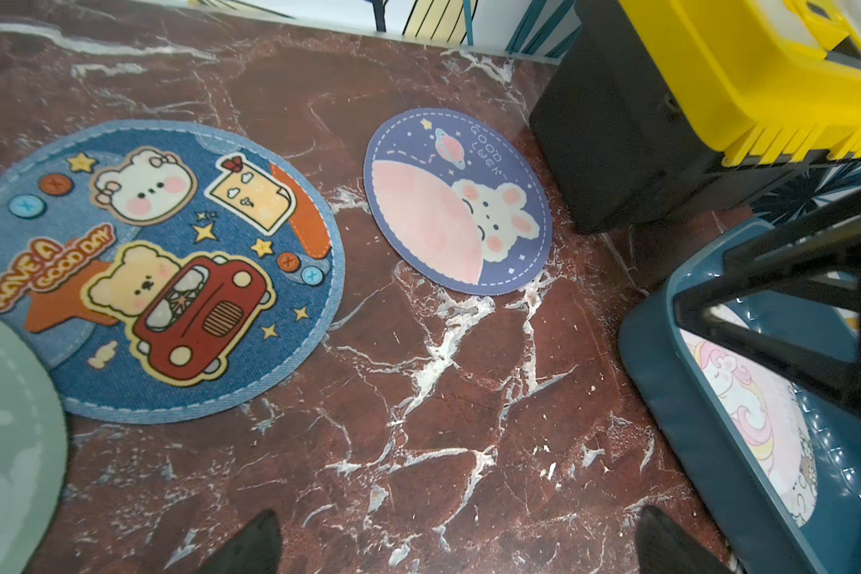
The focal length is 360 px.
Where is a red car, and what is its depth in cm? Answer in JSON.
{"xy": [194, 323], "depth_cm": 20.2}
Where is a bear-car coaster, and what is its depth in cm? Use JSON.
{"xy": [151, 252], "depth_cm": 20.6}
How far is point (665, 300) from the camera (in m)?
0.263
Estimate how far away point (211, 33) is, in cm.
27.3
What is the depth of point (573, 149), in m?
0.338
